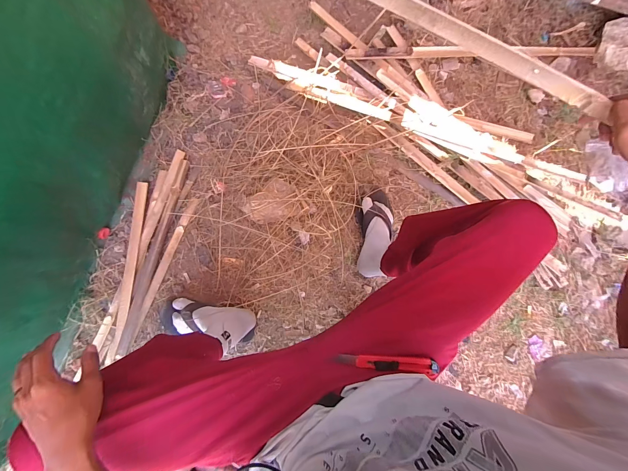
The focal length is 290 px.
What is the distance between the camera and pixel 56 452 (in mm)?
342

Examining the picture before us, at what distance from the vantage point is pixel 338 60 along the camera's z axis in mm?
877

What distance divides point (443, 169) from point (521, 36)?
1.877 ft

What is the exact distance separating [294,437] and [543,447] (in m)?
0.327

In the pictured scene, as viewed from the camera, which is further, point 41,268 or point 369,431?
point 41,268

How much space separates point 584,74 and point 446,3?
1.763 feet

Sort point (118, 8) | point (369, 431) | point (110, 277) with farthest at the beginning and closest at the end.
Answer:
point (110, 277), point (118, 8), point (369, 431)

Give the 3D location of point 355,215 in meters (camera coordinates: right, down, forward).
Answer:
(0.125, -0.061, 0.888)

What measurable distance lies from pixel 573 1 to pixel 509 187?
0.754 metres

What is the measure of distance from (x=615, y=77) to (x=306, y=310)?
4.376 feet

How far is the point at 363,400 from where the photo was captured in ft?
1.428

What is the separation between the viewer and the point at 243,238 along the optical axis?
2.786 feet

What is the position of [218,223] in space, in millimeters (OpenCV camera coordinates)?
(-283, -35, 863)

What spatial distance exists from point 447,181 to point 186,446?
88.6 centimetres

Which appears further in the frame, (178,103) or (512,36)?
(512,36)

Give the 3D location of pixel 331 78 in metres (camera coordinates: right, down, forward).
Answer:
(0.052, -0.479, 0.892)

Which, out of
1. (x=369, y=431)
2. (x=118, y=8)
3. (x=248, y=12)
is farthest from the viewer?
(x=248, y=12)

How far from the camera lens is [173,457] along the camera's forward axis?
44.6 centimetres

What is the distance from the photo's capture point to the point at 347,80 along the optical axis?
0.893 metres

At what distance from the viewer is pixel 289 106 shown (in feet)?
2.915

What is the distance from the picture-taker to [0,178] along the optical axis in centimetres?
45.1

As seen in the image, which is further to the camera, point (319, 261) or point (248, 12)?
point (248, 12)

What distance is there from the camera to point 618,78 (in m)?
1.027
